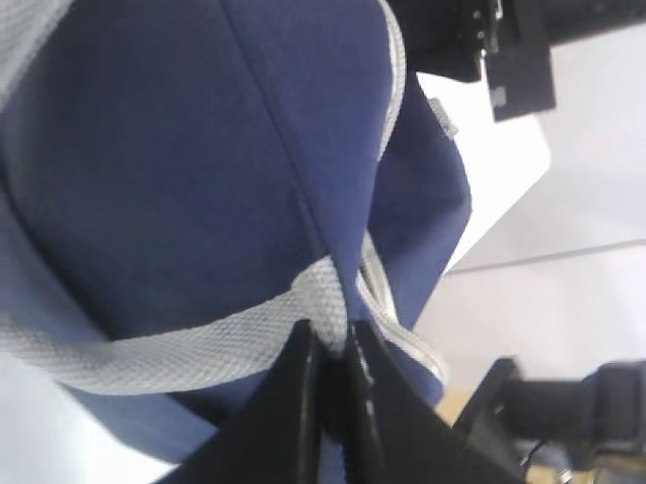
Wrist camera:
**Work out how far point (509,136) is from the camera's viewpoint. In cm, please. Format: JSON**
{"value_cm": 76.4}

**Need the closer of point (388,399) and point (427,341) to the camera. Format: JSON**
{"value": "point (388,399)"}

**Quick one: point (611,273) or point (16,379), which is farther out from the camera? Format: JSON**
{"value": "point (611,273)"}

**What depth would a depth sensor at the camera report for point (635,371)? In cm, please. Format: JSON**
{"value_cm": 49.6}

